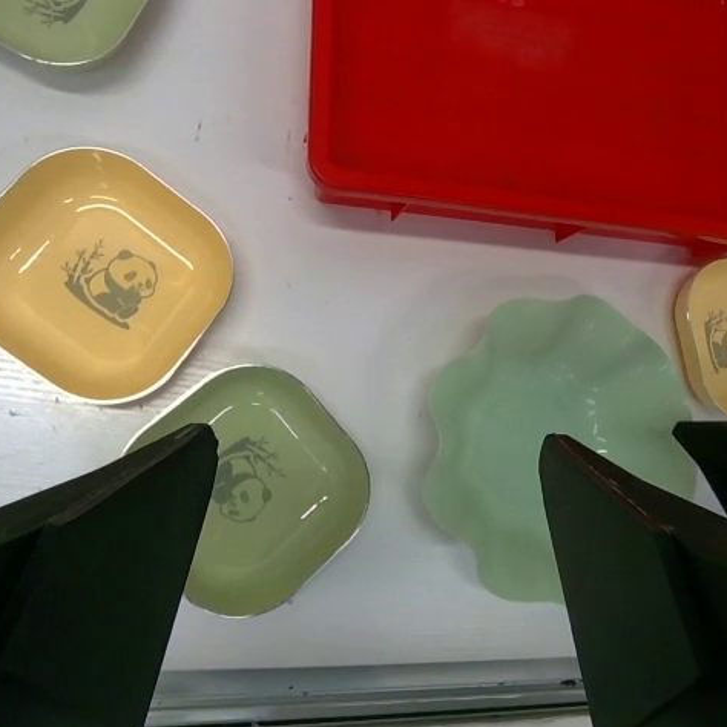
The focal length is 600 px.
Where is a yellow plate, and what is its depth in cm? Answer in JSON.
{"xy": [89, 272], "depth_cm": 39.9}
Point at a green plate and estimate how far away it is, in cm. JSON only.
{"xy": [557, 367], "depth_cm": 50.0}
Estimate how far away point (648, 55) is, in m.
0.56
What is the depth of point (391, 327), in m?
0.46
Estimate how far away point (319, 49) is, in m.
0.38
